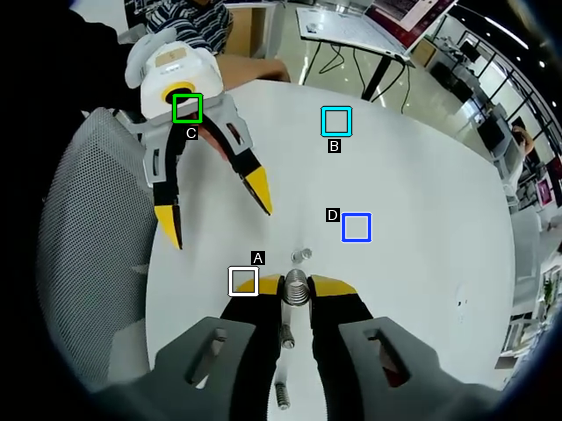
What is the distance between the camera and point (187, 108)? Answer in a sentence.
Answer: As far as I can tell, point (187, 108) is 12.4 cm from the camera.
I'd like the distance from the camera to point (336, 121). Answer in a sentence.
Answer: From the lens, point (336, 121) is about 35.0 cm away.
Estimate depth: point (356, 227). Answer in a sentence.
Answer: The z-distance from the camera to point (356, 227) is 26.9 cm.
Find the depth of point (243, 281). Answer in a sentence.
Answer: The range from the camera to point (243, 281) is 21.7 cm.
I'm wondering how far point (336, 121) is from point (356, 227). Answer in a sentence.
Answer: As the crow flies, point (356, 227) to point (336, 121) is 22.2 cm.
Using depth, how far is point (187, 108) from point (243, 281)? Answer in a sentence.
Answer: Between point (187, 108) and point (243, 281), the distance is 20.3 cm.
